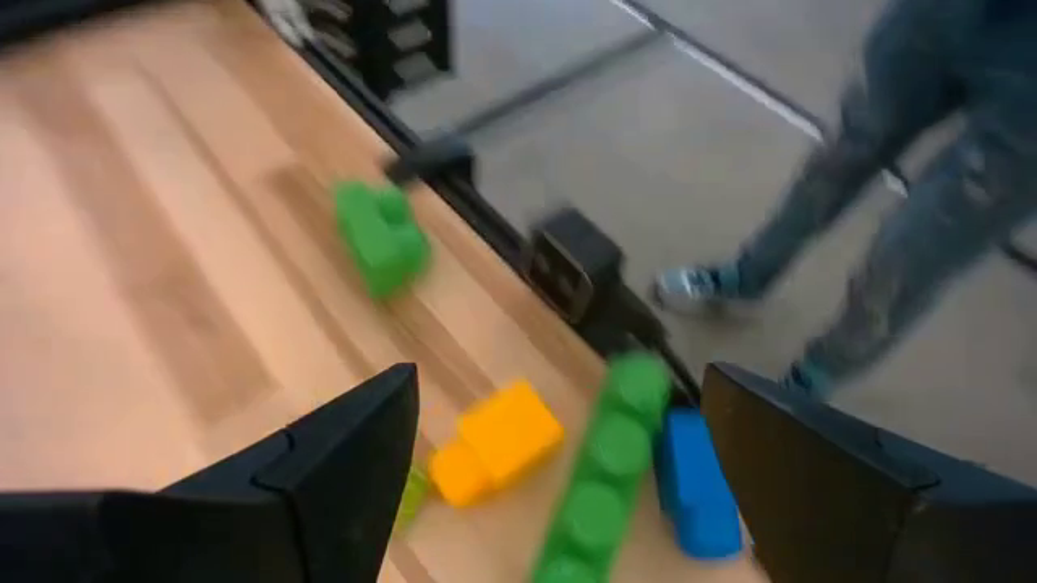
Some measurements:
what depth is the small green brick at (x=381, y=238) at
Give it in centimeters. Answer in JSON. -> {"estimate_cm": 28.0}
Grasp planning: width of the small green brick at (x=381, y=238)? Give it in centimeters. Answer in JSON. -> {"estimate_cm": 4.2}
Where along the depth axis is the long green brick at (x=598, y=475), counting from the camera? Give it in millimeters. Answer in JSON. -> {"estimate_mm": 222}
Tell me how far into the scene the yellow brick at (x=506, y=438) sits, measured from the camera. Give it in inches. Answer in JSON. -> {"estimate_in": 8.9}
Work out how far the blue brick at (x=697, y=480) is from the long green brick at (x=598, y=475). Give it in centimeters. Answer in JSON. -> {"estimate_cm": 4.2}
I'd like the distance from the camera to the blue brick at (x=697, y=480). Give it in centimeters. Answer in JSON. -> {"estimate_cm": 22.1}
